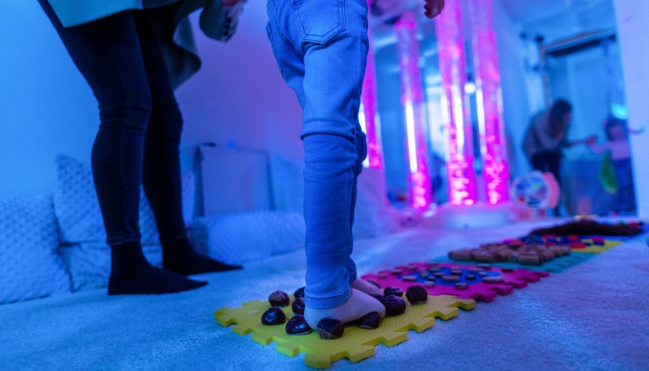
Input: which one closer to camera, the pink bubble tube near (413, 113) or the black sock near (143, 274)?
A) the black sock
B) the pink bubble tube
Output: A)
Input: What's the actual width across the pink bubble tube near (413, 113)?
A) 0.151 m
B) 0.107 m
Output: A)
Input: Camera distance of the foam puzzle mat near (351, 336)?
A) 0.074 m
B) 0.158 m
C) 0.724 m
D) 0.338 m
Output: C)
